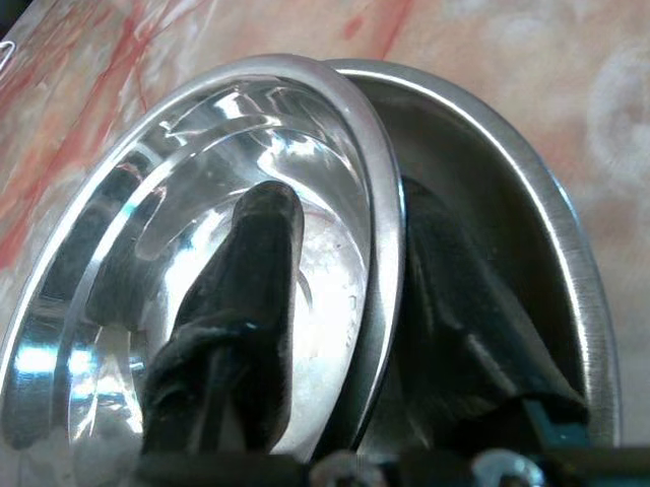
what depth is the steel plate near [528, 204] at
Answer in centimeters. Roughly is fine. 8 cm
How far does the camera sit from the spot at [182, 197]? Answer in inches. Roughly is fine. 7 in
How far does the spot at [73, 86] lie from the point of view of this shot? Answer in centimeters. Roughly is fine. 35 cm
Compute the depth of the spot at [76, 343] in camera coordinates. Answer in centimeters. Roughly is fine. 16 cm
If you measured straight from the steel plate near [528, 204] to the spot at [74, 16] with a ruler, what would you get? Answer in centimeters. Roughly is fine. 54 cm
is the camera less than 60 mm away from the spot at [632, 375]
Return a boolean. False
